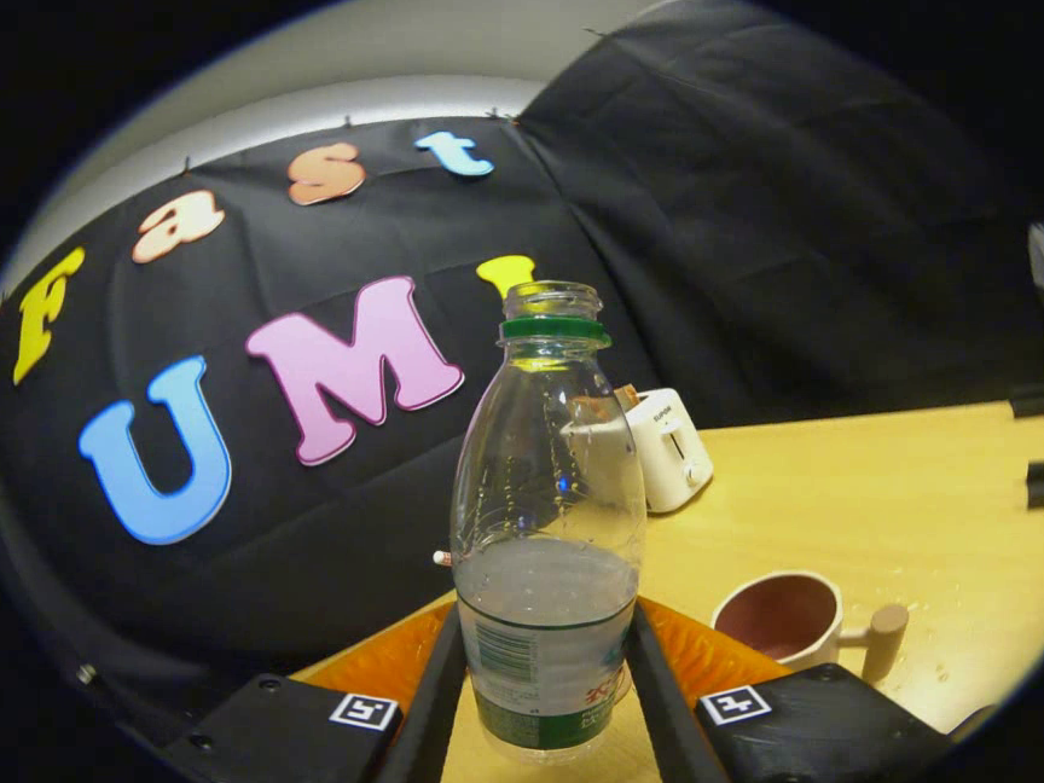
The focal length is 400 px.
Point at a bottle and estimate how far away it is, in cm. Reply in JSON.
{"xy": [547, 525], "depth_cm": 10.2}
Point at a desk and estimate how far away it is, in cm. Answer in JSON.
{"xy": [891, 500], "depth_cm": 29.6}
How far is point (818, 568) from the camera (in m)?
0.286
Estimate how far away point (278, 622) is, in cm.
47.4
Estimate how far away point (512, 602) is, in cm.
10.1
